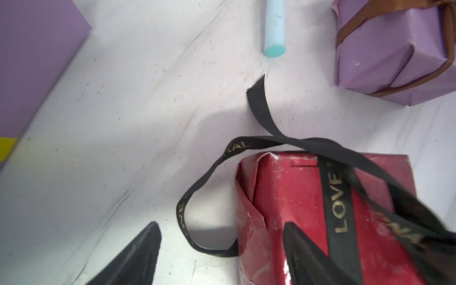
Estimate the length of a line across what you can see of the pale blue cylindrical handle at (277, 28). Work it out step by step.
Actual span ≈ 2.4 cm
Edge pixels: (264, 28), (285, 28)
Span in the image = 285 − 264 = 21 px
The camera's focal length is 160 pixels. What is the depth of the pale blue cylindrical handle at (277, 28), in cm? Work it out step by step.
Depth = focal length × actual span / span in the image = 160 × 2.4 / 21 = 18.3 cm
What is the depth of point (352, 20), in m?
0.21
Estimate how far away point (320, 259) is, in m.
0.07
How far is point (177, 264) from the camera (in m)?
0.15
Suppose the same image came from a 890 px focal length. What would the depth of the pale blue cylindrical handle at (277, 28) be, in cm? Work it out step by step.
Depth = focal length × actual span / span in the image = 890 × 2.4 / 21 = 101.7 cm
